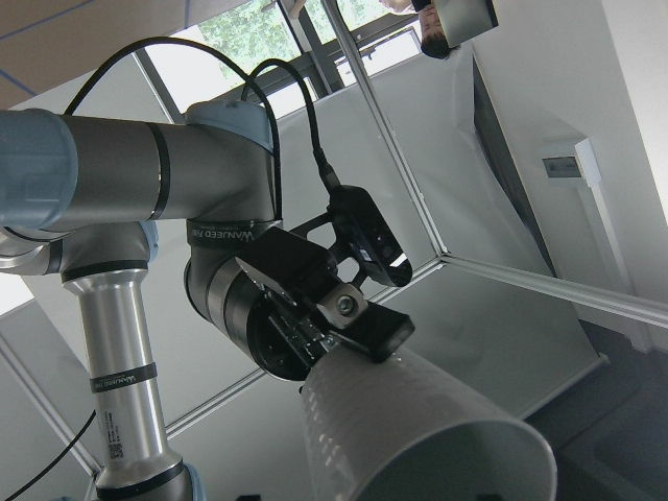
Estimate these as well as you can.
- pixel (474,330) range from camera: 3.2 m
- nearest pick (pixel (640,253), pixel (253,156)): pixel (253,156)
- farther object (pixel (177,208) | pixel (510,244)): pixel (510,244)
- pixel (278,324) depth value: 0.3 m
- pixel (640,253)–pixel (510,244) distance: 0.9 m
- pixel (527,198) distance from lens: 3.2 m
